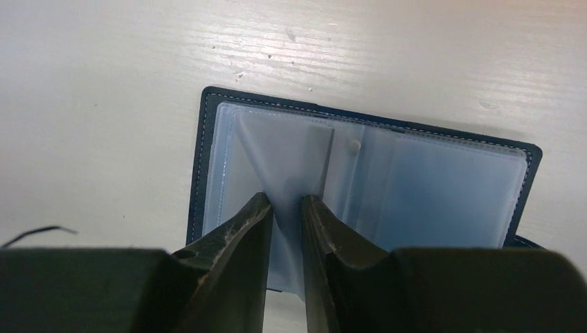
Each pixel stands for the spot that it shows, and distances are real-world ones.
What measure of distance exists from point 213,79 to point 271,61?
31 mm

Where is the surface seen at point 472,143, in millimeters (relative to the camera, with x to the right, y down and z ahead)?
(87, -11, 143)

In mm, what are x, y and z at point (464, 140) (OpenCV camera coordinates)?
(85, -12, 144)

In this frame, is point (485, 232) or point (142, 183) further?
point (142, 183)

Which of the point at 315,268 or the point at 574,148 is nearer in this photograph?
the point at 315,268

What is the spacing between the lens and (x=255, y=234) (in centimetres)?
9.5

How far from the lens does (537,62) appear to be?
0.455ft

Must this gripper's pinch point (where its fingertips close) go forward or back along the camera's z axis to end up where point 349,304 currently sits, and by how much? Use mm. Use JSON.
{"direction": "back", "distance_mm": 96}

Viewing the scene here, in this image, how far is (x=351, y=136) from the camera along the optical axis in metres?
0.145

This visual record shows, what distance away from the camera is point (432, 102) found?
0.146 meters

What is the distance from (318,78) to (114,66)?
107 millimetres

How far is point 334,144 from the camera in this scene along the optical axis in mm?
144

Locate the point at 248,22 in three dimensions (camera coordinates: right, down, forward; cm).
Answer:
(-2.1, -7.0, 14.6)

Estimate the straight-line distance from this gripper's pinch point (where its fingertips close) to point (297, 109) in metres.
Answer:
0.046

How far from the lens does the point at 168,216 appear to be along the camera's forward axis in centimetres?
16.9

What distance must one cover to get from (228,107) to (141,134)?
5.3cm

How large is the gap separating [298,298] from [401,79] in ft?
0.433

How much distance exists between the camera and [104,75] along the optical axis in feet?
0.515

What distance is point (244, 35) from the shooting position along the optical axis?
0.483ft

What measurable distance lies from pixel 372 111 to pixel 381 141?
0.055ft

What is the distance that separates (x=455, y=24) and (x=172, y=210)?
0.569 feet

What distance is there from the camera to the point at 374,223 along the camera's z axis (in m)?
0.150

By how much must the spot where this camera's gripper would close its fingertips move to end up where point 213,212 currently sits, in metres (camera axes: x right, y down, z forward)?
(-0.039, 0.007, 0.011)

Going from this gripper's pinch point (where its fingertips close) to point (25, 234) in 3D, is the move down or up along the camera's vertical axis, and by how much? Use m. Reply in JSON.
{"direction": "down", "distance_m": 0.024}
